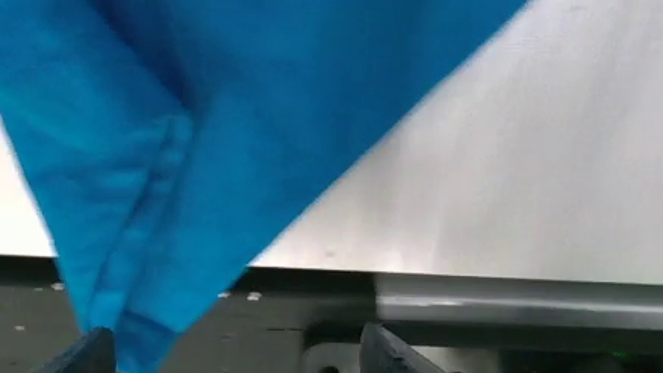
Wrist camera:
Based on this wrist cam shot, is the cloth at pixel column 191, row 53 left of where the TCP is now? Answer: Yes.
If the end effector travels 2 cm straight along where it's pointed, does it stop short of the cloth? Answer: Yes.
